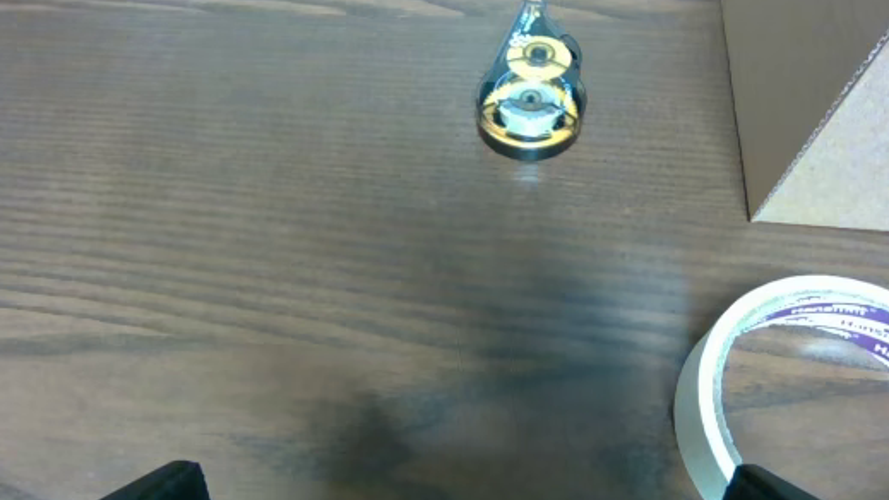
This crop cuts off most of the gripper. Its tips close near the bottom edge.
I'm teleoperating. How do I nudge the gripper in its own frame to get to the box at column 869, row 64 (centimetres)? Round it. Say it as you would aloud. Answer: right eleven centimetres; up six centimetres; forward nine centimetres
